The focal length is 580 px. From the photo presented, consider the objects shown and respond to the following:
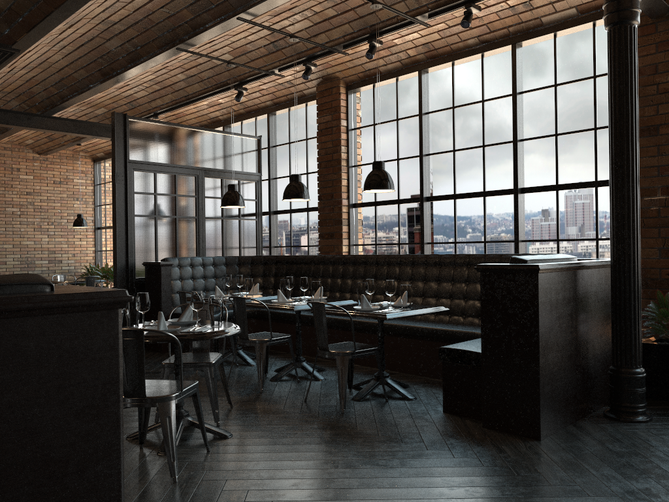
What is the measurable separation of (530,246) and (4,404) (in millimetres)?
5459

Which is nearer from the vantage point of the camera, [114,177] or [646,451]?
[646,451]

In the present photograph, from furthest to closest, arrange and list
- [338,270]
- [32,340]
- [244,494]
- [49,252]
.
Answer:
[49,252]
[338,270]
[244,494]
[32,340]

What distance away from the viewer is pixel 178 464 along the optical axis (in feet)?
11.4

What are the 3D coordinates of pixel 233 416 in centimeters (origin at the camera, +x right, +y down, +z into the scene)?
(-78, 127, 445)

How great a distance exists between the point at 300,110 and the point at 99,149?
648 cm

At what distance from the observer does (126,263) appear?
7.56m

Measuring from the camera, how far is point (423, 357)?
5751 millimetres

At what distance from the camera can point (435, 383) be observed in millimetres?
5459

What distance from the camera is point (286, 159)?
891cm

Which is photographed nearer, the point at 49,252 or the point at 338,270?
the point at 338,270

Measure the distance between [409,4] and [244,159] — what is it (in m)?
4.16

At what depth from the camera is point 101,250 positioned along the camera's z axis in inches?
539

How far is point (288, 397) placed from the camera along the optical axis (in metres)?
5.00

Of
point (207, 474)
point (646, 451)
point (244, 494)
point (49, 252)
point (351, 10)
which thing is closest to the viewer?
point (244, 494)

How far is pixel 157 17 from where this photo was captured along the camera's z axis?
5.89m

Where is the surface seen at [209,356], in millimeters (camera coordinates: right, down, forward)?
(-969, 817, 4488)

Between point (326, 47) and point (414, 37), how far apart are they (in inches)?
43.4

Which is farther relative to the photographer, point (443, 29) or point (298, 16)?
point (443, 29)

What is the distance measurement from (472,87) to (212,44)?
304 cm

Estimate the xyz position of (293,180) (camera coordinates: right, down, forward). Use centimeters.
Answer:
(-41, -71, 583)

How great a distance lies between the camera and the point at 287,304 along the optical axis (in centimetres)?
548

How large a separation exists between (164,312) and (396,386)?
3.59m
